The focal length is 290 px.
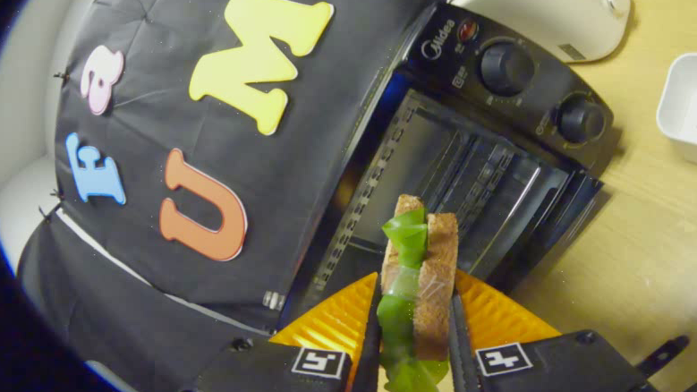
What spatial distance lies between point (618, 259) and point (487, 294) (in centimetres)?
14.4

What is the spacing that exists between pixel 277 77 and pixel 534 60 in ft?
1.88

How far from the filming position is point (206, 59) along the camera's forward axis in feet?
1.91

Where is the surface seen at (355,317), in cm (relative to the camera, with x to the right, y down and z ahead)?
(0.1, 5.5, 10.6)

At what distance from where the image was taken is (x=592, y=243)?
0.555 feet

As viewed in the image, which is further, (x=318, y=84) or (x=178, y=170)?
(x=178, y=170)

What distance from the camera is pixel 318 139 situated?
628 millimetres

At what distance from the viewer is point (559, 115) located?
0.472 ft

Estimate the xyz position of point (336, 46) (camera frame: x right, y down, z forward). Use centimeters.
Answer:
(-3.7, -35.3, 53.2)

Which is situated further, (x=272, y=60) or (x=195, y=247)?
(x=195, y=247)

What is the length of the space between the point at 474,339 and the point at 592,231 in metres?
0.18

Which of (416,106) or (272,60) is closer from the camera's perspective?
(416,106)

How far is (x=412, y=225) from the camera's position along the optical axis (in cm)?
12.4

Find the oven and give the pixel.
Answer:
(470,162)

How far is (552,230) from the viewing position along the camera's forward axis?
0.18 meters

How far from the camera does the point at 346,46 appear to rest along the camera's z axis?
1.734 feet

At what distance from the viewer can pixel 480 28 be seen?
0.12 metres

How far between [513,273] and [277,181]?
1.890 ft
